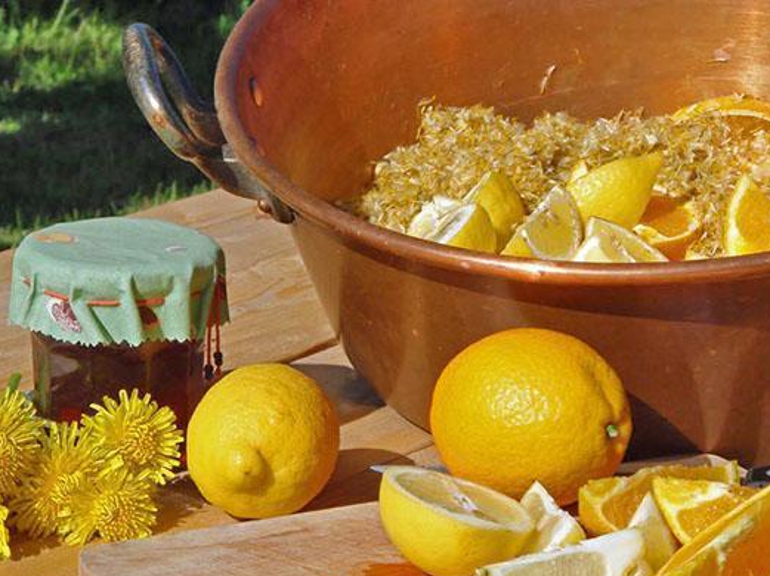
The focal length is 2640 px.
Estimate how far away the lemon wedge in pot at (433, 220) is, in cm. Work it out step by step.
Edges: (450, 197), (413, 236)
Actual size ≈ 2.5 cm
Size in pixels = sqrt((450 - 413)^2 + (236 - 197)^2) = 54 px
Depth = focal length * actual size / size in pixels = 2640 * 2.5 / 54 = 122.2 cm
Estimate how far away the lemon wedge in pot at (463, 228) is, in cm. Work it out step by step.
Edges: (430, 237), (496, 236)
Actual size ≈ 2.9 cm
Size in pixels = sqrt((496 - 430)^2 + (237 - 236)^2) = 66 px
Depth = focal length * actual size / size in pixels = 2640 * 2.9 / 66 = 116.0 cm
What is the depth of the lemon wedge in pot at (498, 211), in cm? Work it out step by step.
Edges: (478, 181), (514, 232)
Actual size ≈ 2.8 cm
Size in pixels = sqrt((514 - 478)^2 + (232 - 181)^2) = 62 px
Depth = focal length * actual size / size in pixels = 2640 * 2.8 / 62 = 119.2 cm
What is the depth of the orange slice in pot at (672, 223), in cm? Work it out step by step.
Edges: (648, 206), (697, 239)
Actual size ≈ 2.7 cm
Size in pixels = sqrt((697 - 648)^2 + (239 - 206)^2) = 59 px
Depth = focal length * actual size / size in pixels = 2640 * 2.7 / 59 = 120.8 cm
